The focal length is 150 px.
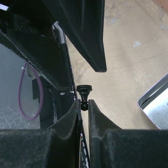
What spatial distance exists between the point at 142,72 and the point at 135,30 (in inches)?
4.76

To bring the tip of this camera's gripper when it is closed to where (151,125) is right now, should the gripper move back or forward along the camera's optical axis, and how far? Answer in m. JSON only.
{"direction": "forward", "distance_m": 0.138}

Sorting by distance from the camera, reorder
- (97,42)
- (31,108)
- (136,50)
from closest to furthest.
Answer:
(97,42) < (136,50) < (31,108)

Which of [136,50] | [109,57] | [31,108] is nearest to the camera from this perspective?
[136,50]

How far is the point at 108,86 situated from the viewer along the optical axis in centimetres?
35.6

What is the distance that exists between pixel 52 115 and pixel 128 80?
206mm

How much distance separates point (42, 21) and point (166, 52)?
0.29 meters

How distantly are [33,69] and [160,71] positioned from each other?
0.35 metres

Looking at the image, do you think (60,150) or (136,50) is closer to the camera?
(60,150)

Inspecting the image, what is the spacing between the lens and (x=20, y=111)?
0.44 metres

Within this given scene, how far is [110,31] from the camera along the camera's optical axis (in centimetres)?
41.3

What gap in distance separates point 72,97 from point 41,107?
93mm

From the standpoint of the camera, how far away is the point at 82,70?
1.333 ft

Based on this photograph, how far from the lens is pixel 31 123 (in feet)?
1.32

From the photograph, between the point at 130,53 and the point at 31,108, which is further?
the point at 31,108

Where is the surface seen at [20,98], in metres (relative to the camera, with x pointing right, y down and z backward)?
(-0.190, 0.045, -0.457)

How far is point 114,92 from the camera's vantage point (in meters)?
0.34

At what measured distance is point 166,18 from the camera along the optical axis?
356 mm

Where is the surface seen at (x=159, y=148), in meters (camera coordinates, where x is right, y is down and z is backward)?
(0.016, 0.014, -0.031)

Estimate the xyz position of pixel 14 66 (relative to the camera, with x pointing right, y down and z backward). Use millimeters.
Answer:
(-239, -62, -526)

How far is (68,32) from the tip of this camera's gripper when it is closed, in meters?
0.07

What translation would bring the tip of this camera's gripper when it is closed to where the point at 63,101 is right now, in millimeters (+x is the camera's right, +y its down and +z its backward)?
(-52, 26, -241)

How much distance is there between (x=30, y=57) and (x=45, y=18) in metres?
0.04

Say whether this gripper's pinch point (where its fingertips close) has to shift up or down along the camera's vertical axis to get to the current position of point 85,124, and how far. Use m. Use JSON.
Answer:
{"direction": "down", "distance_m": 0.075}

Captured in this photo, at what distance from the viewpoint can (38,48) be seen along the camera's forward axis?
5.44 inches

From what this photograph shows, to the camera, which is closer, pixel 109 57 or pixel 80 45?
pixel 80 45

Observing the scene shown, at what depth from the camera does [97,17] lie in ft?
0.42
